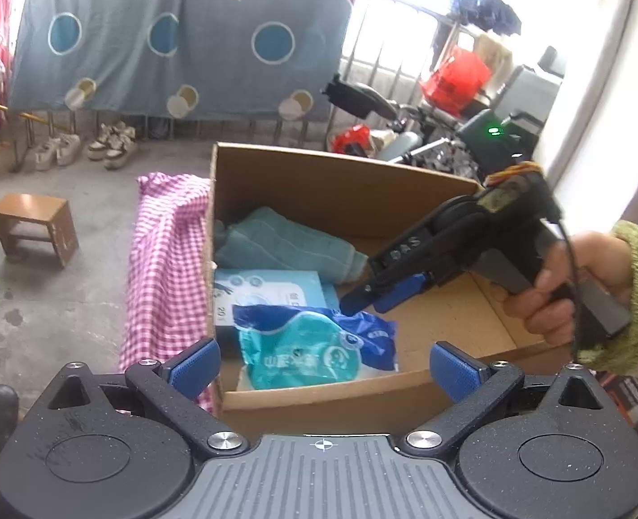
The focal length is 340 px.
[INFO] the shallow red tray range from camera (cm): No shallow red tray visible
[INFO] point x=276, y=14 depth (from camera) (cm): 122.8
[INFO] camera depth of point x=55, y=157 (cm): 119.1
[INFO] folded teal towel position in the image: x=279, y=242
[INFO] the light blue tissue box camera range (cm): 30.0
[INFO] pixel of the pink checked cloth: x=162, y=259
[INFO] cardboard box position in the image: x=346, y=184
